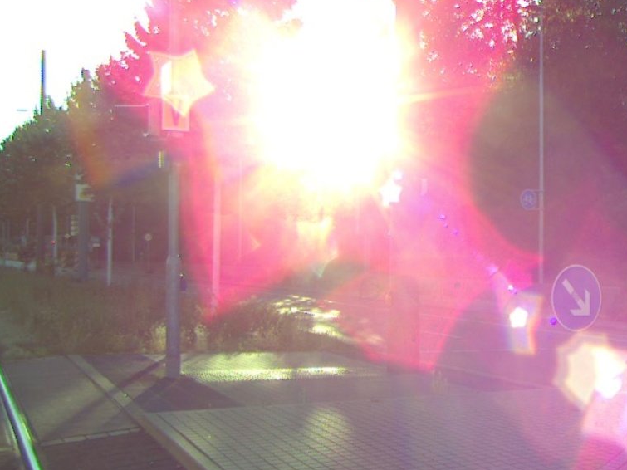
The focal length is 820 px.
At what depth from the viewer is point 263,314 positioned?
16.6 m

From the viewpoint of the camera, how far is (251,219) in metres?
52.5

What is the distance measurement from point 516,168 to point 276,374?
18704 millimetres

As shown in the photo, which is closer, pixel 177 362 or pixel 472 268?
pixel 177 362

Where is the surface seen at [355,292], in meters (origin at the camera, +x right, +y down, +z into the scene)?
(1.70, 2.14, 32.07)

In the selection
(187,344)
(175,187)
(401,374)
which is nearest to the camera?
(401,374)

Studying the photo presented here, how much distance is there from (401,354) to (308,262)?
2809cm

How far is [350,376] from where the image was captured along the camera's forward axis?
390 inches

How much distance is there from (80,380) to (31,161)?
85.0ft

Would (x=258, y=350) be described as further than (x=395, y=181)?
Yes

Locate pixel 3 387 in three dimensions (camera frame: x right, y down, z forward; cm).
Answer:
(-319, 154, 939)

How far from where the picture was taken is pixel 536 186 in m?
24.5

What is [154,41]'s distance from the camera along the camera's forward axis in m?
15.8

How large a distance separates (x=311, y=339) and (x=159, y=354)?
3092mm

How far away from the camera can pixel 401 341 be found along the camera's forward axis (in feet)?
35.4

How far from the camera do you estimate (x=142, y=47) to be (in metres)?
15.5

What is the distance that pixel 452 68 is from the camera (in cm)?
3179

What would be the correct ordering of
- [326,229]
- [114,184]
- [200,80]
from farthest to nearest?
[326,229], [114,184], [200,80]

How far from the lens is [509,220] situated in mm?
26769

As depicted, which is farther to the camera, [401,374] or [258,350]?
[258,350]

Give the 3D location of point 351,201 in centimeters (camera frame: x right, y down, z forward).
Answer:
(184, -149, 3777)

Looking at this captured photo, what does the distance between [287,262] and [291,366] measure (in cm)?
3023

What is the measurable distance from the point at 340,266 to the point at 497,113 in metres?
14.3
